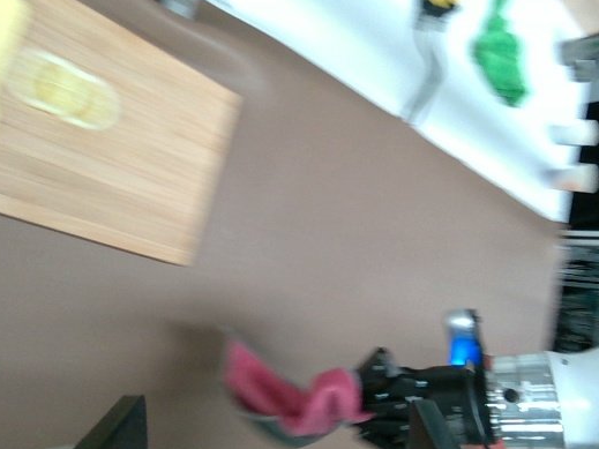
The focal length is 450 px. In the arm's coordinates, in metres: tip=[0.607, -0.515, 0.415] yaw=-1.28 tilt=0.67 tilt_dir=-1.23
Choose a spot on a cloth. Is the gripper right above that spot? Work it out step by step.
Cloth: at (281, 394)
Where the gripper would land: (65, 299)
Offset right in the picture: about 0.142 m
Offset up in the picture: about -0.083 m
Picture right, in the arm's axes = (cos(yaw), sin(yaw)) = (cos(-1.28), sin(-1.28)) = (0.287, -0.958)
Picture up, in the arm's axes = (-sin(yaw), cos(yaw)) = (0.958, 0.287)
Move = offset right * picture right + offset up * picture up = 0.142 * (0.287, -0.958) + (-0.083) * (0.958, 0.287) = (-0.039, -0.160) m
Goal = tip + move = (0.607, -0.515) + (-0.039, -0.160) = (0.568, -0.675) m
Length of the move = sqrt((-0.039)^2 + (-0.160)^2) = 0.165 m
Lined up (within 0.02 m)? 0.165 >= 0.02, so no
